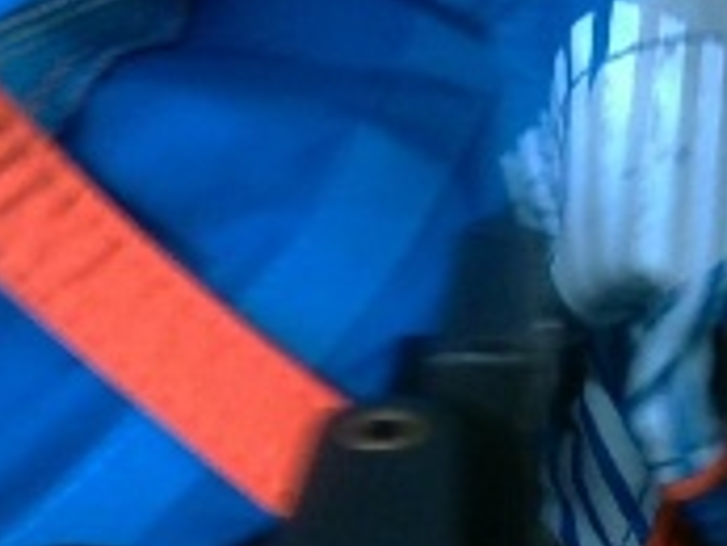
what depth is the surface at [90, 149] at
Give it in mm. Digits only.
108

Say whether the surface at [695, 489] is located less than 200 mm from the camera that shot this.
Yep

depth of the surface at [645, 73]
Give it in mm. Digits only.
78

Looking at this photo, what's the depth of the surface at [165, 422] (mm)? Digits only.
93

